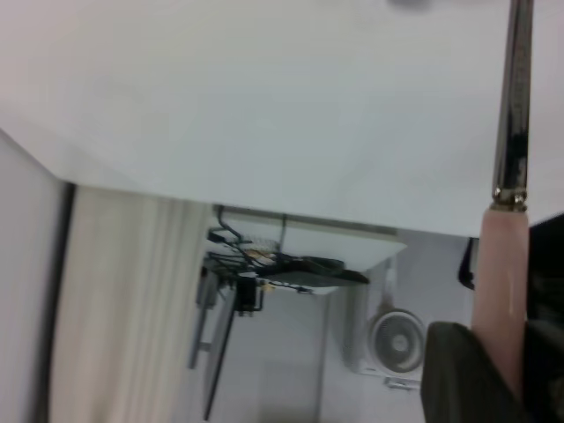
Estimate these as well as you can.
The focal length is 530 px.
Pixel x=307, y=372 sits 291.6 centimeters from the camera.
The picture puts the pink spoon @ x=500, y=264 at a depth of 11.7 centimeters.
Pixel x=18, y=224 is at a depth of 66.0 centimeters.
